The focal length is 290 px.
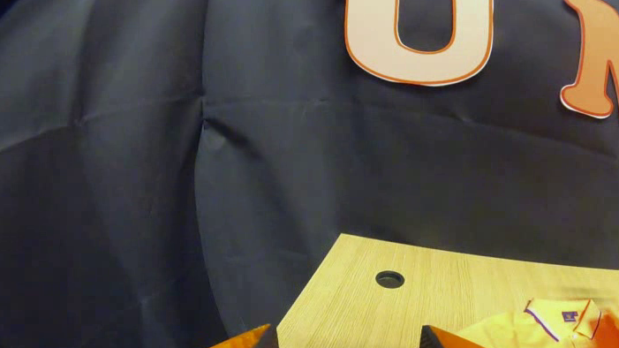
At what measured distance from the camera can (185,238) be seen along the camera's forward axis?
571 mm

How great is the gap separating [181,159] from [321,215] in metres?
0.34

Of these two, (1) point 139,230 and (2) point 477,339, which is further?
(1) point 139,230

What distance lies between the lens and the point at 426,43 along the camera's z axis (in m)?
0.45

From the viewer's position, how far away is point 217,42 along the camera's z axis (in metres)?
0.52

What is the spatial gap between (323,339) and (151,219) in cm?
40.0

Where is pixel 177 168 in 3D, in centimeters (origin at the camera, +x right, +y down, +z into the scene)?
(-27.4, -2.1, 54.0)

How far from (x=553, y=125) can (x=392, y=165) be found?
343mm

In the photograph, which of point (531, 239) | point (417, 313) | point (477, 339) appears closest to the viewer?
point (477, 339)

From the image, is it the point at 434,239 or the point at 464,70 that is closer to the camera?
the point at 464,70

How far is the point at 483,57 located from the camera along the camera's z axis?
1.323 ft

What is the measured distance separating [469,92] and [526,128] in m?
0.13

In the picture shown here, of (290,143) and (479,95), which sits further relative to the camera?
(290,143)

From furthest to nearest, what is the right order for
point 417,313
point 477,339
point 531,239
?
point 531,239 → point 417,313 → point 477,339

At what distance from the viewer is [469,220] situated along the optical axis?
0.51 meters

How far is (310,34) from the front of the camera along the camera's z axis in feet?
1.72

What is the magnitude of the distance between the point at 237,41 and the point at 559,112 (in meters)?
0.65

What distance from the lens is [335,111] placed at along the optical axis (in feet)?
1.86

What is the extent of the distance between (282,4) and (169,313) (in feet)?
2.60

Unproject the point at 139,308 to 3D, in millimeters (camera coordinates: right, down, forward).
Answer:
(-364, 288, 438)

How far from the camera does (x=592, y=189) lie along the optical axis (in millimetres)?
356

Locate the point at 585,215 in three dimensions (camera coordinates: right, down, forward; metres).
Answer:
(0.578, 0.074, 0.379)

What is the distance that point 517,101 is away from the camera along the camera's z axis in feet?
1.31
